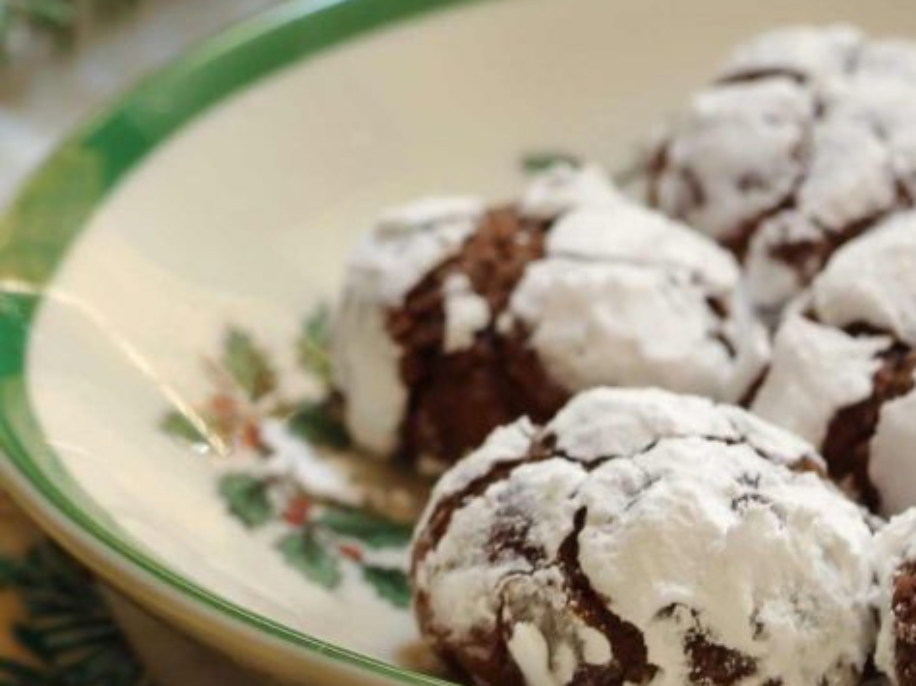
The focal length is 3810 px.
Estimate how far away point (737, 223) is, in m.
0.44
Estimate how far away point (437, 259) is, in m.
0.42
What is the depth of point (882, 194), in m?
0.43
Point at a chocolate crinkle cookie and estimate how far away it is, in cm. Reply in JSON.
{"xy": [650, 565], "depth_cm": 36.9}
